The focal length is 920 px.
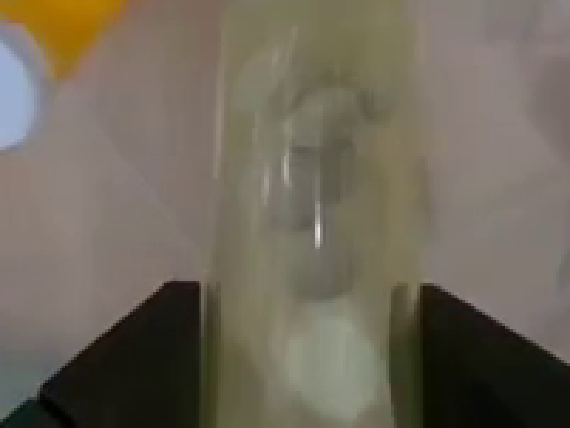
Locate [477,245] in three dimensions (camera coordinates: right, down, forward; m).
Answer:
(0.049, 0.008, 0.240)

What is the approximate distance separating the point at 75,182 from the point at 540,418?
0.197 metres

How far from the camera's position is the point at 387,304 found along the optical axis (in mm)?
98

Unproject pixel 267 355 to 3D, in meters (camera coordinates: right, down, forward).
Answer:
(-0.002, 0.015, 0.096)

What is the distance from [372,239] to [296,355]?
0.015m

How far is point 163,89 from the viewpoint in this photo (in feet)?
0.756

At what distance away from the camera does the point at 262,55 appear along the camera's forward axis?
10.4 cm

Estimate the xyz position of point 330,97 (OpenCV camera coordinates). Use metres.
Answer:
(0.005, -0.013, 0.102)

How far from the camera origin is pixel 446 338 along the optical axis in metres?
0.090

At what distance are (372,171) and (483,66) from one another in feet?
0.393

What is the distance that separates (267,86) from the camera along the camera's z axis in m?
0.103

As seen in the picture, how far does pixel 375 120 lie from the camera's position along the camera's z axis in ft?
0.336

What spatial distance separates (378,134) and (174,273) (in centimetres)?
17.0

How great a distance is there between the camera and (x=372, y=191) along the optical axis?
0.101m

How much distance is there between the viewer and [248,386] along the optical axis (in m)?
0.096

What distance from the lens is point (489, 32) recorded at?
20.7 cm

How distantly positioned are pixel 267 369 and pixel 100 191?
0.544 ft
